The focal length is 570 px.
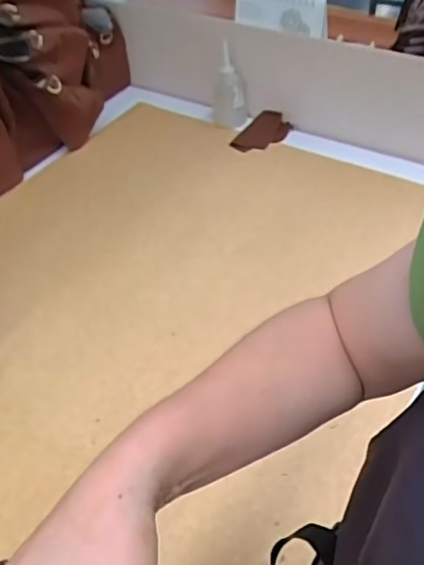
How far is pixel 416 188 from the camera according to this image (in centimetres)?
95.0

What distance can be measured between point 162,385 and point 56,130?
0.551 meters

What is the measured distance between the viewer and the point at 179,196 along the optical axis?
0.982 meters

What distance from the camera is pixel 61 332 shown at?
78.8 cm

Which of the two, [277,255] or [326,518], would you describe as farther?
[277,255]

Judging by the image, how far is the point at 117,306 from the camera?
815 mm

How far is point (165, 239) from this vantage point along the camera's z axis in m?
0.910

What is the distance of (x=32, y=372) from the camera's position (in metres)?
0.746

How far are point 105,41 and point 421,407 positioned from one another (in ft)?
3.326

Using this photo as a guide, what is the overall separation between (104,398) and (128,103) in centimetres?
75.0

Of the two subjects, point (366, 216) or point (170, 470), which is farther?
point (366, 216)

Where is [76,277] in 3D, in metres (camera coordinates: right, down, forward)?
(-0.207, -0.008, 0.870)

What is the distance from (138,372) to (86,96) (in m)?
0.570

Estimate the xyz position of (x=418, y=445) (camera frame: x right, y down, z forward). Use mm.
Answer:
(96, 76, 259)

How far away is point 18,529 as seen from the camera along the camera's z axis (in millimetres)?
608

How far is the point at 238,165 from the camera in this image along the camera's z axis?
1.039 metres

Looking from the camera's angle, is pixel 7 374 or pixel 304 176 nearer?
pixel 7 374

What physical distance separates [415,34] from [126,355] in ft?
2.743

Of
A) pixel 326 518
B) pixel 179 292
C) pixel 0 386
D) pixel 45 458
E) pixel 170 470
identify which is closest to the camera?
pixel 170 470

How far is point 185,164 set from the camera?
3.469ft

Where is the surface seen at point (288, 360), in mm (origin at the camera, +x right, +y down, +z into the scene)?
(45, 46, 334)

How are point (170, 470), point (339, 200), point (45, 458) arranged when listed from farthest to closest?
point (339, 200)
point (45, 458)
point (170, 470)

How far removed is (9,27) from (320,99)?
543mm
